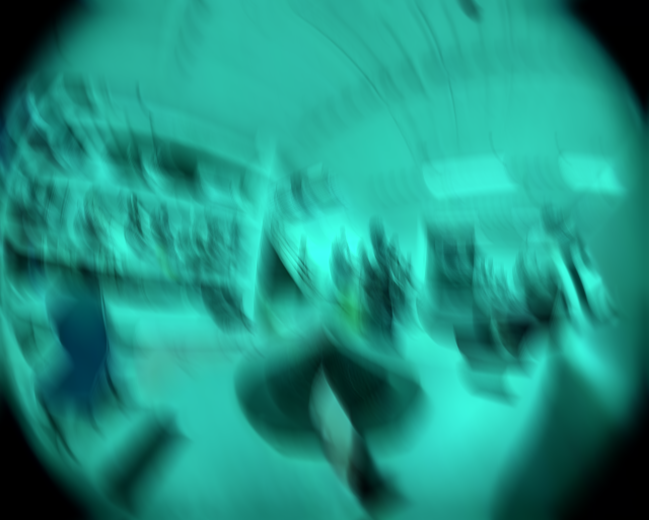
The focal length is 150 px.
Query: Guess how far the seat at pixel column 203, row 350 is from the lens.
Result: Somewhere near 0.30 m.
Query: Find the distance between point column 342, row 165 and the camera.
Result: That's 2.38 m.
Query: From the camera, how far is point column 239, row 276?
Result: The depth is 1.35 m.
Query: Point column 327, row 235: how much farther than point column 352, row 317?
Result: The gap is 3.31 m.
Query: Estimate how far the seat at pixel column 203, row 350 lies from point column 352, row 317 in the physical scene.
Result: The distance is about 1.94 m.
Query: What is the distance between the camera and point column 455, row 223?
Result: I'd say 3.46 m.
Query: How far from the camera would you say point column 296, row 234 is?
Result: 6.25 m.
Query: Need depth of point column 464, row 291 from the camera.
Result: Around 4.37 m.
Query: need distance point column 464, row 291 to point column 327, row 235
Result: 5.47 m
